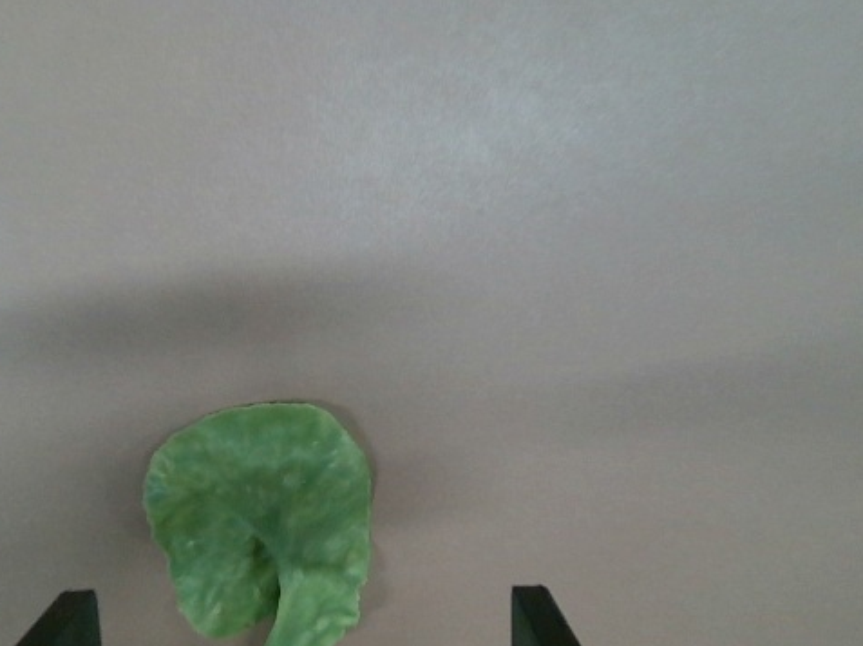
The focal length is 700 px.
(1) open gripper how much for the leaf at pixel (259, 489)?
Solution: Roughly 10.7 cm.
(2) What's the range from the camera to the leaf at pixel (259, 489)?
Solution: Roughly 30.3 cm.
